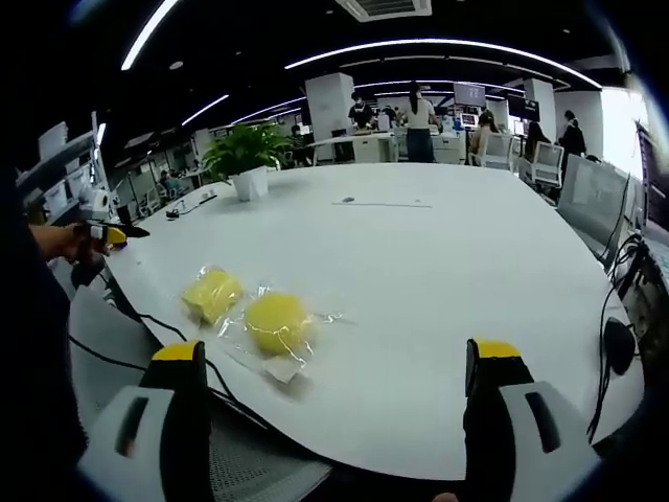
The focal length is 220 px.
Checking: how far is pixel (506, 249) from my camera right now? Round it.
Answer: 13 in
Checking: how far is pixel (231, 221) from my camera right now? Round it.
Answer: 27 in
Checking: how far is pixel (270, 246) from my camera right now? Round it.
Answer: 19 in
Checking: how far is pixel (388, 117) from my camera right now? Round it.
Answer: 185 in
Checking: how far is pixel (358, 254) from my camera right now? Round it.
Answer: 16 in
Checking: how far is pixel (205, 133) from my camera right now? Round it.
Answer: 210 in
